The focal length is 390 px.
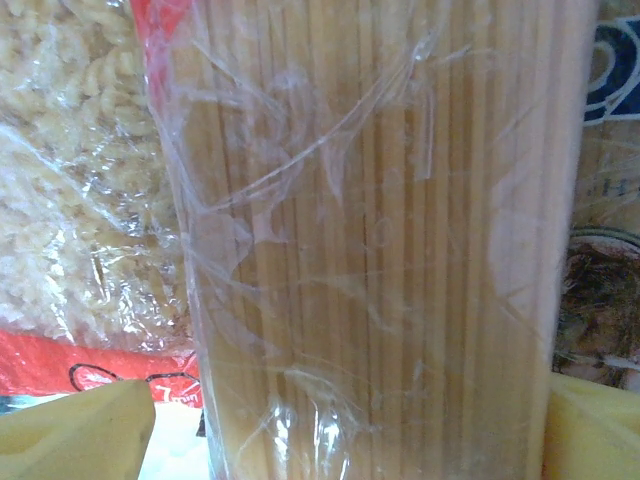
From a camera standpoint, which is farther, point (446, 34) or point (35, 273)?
point (35, 273)

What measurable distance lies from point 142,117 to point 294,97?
0.167 feet

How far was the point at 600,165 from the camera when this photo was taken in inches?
2.84

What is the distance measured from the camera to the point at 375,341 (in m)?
0.069

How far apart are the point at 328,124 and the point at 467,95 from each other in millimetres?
21

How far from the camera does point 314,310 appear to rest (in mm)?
69

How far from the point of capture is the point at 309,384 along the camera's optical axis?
7.2 centimetres

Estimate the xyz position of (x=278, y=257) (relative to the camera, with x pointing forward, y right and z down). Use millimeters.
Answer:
(68, -8, 3)

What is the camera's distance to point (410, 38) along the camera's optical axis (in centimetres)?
5.7

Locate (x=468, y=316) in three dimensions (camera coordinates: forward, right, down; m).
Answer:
(0.065, 0.025, 0.013)

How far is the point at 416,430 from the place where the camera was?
0.071 meters

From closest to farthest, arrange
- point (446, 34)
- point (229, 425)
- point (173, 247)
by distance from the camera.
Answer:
point (446, 34), point (229, 425), point (173, 247)

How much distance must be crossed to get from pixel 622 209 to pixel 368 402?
6.0cm

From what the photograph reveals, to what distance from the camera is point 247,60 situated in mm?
61

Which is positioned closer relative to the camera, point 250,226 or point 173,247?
point 250,226

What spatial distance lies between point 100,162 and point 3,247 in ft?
0.150

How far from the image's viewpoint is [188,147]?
66 millimetres

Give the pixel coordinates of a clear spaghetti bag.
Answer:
(380, 250)
